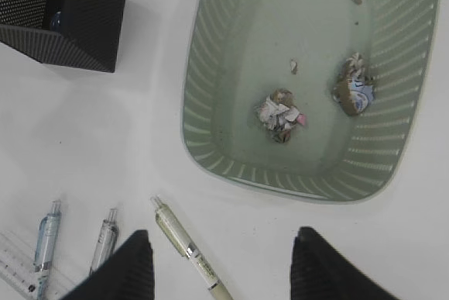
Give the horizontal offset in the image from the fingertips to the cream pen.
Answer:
left by 1.5 cm
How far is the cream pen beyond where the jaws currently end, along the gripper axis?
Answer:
16.6 cm
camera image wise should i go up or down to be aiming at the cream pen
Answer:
down
